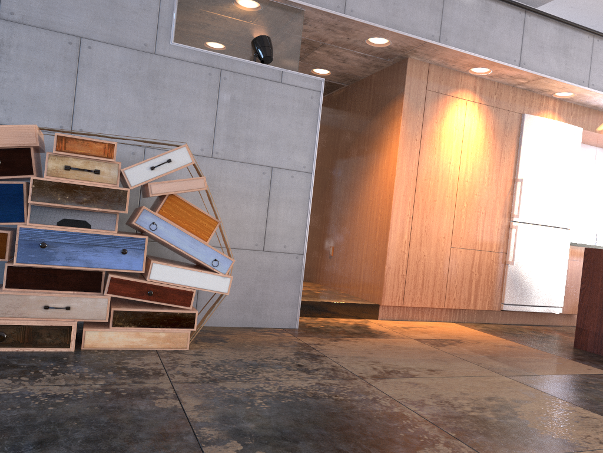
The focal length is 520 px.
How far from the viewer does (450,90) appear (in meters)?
5.57

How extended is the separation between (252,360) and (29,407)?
136 centimetres

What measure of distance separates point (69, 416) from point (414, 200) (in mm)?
4062

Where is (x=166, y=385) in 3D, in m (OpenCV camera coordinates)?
(-0.78, 0.73, 2.60)

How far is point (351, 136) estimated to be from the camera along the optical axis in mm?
6369

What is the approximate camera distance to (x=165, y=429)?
2057 mm

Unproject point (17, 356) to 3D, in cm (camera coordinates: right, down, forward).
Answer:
(-165, 64, 281)

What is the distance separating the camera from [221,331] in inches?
158

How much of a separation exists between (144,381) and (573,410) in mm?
2320

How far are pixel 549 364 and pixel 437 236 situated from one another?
1.91 meters

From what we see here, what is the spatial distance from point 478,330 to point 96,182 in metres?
4.00

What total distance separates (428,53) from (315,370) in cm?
348

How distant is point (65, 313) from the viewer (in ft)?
9.98

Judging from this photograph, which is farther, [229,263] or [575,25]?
[575,25]

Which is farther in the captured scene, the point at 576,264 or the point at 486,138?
the point at 576,264

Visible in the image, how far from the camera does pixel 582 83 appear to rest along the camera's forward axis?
18.6 ft

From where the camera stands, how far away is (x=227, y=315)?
13.8 ft

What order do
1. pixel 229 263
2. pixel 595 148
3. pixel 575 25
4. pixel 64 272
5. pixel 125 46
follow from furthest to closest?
pixel 595 148, pixel 575 25, pixel 125 46, pixel 229 263, pixel 64 272

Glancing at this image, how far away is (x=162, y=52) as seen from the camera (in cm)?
391

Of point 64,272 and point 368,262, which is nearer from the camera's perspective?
point 64,272

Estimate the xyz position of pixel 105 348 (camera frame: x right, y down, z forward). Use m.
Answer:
(-1.31, 0.67, 3.14)

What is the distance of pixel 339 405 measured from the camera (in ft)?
8.43

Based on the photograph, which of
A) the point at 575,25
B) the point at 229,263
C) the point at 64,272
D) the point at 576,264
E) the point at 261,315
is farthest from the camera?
the point at 576,264
